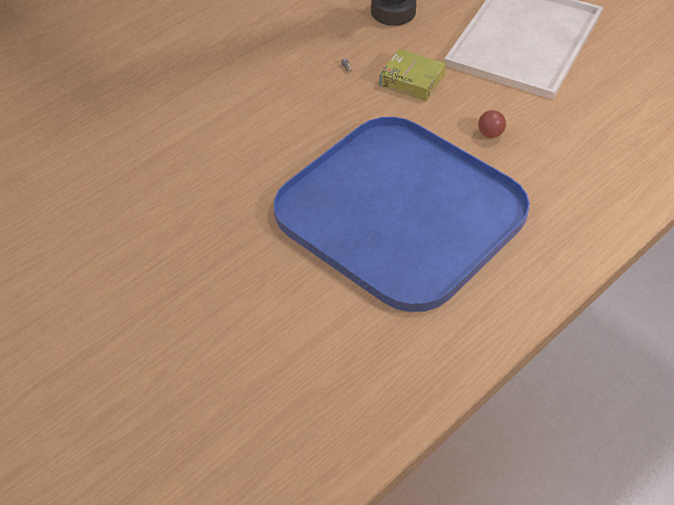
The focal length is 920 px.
Operator: Work out how far the spot at 353,277 is from the camera's viewpoint.
1. 1.24 m 2. 0.32 m 3. 0.62 m 4. 2.45 m
Robot: 1.
Operator: How far is the box located at 412,75 from where the picture was taken?
1. 1.48 m 2. 2.84 m
Robot: 1.
Operator: distance from camera to the tray located at 524,42?
1. 0.73 m 2. 0.34 m 3. 1.57 m 4. 3.38 m
Robot: 3.
Operator: How far off is the ball located at 492,123 from the box located at 412,75?
1. 0.17 m 2. 0.10 m 3. 0.05 m 4. 0.03 m
Robot: 1.
